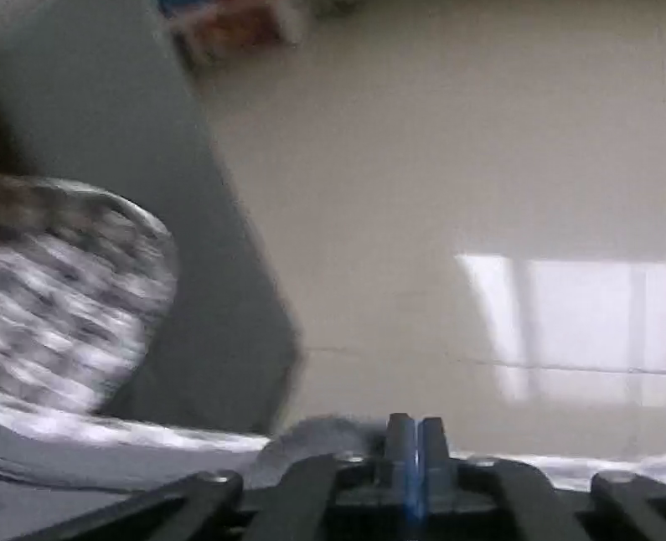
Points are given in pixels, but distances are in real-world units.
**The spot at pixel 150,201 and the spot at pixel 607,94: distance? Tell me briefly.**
Just about 90.2cm.

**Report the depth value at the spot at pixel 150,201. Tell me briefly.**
That's 50.6cm.

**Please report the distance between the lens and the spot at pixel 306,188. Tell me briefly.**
Somewhere near 111.8cm.

